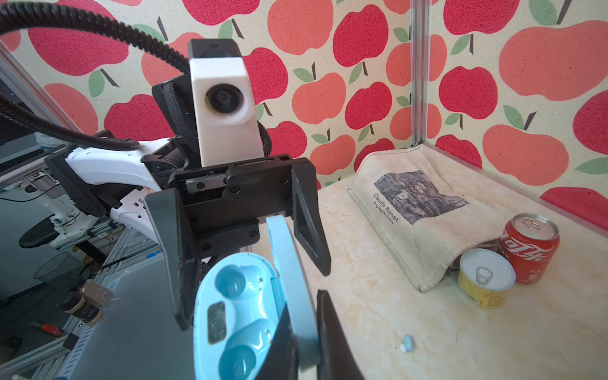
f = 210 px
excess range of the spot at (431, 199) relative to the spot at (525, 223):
14.5 cm
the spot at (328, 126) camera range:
74.7 cm
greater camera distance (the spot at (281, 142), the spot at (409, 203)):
The spot at (281, 142)
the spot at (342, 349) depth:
6.5 cm
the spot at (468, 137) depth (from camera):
66.4 cm
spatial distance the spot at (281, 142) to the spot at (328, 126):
17.4 cm
